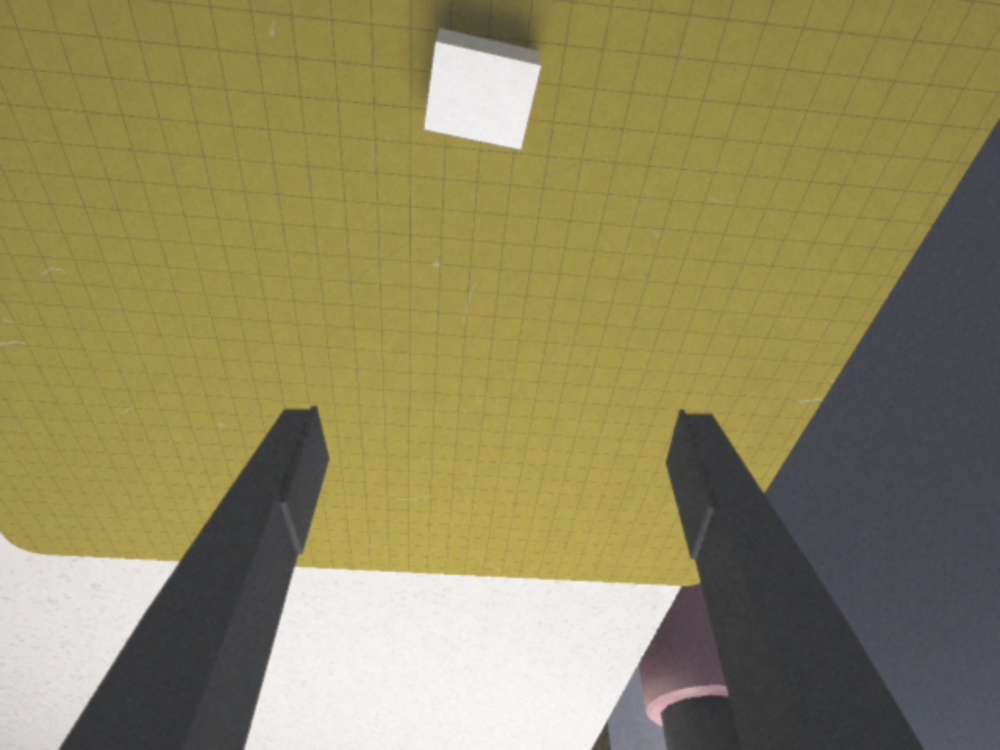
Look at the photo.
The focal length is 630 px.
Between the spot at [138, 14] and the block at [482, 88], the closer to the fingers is the block at [482, 88].
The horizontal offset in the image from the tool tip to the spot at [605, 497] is six centimetres right.
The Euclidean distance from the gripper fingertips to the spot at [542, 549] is twenty-six centimetres.
